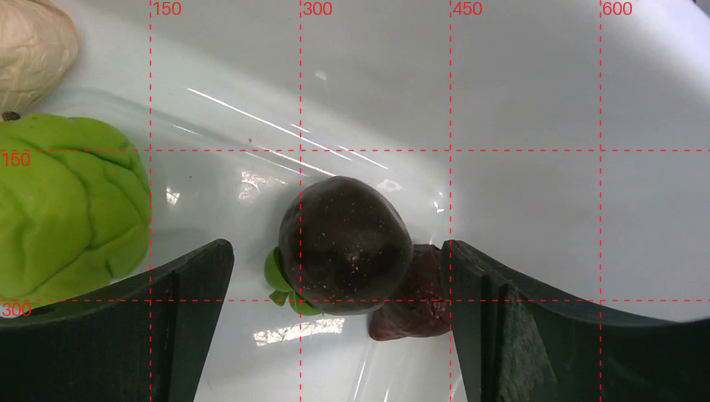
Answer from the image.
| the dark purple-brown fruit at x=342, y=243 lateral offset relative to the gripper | right by 3 mm |
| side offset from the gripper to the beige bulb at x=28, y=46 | left by 105 mm |
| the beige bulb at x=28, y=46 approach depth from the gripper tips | 42 mm |
